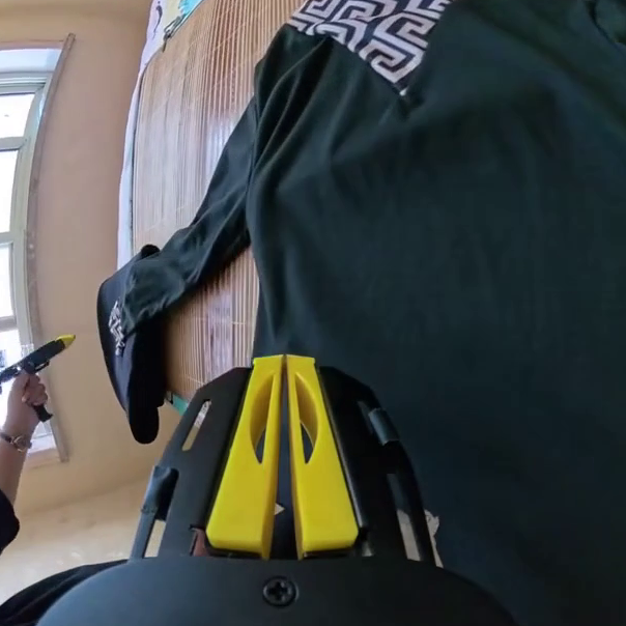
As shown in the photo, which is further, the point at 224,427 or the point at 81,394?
the point at 81,394

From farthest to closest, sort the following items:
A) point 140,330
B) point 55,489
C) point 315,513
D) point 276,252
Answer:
point 55,489
point 140,330
point 276,252
point 315,513

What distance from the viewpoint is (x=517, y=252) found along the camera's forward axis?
142 mm

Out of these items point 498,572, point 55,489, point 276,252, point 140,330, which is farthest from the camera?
point 55,489

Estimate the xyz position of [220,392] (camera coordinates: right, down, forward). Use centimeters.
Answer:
(-3.1, 2.6, 9.2)

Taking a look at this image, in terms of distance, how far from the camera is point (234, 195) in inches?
11.79

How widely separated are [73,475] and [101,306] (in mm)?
924

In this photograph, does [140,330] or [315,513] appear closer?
[315,513]

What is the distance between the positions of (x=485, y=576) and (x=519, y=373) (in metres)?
0.150

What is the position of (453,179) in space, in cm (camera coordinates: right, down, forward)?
(8.5, -8.2, 16.0)

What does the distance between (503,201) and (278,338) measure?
0.194 metres

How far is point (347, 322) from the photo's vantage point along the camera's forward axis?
0.690 feet

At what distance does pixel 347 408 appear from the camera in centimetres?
9.0

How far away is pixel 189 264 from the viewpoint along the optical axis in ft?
1.182

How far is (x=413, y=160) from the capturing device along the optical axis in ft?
0.563

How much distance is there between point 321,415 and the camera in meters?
0.087

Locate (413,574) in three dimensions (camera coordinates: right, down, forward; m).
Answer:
(0.021, 0.048, 0.039)

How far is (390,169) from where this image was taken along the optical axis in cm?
18.2

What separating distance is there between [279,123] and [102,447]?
1.343 meters

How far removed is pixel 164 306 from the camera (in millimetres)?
389

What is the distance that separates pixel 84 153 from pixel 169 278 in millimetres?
1023

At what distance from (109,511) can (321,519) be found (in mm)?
1382
